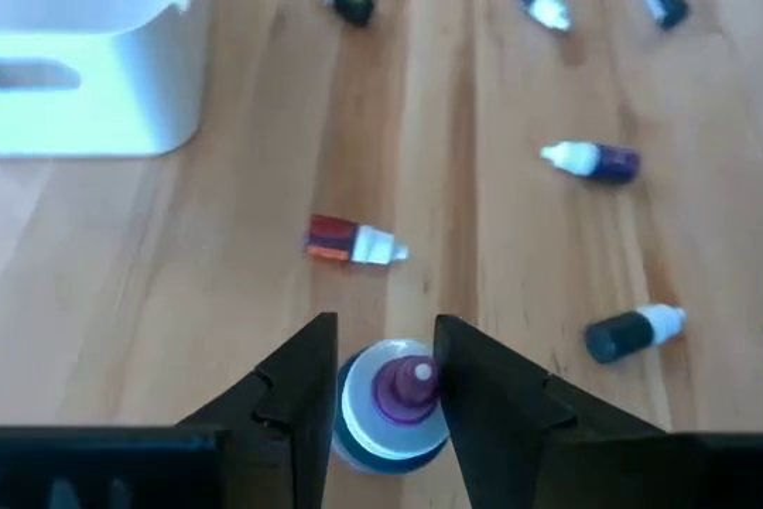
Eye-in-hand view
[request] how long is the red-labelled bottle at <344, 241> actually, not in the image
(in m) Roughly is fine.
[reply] Approximately 0.05m.
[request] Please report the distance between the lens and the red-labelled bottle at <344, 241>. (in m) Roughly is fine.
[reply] The red-labelled bottle at <344, 241> sits about 0.21m away.
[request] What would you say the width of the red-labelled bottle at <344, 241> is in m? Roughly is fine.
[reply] 0.02m
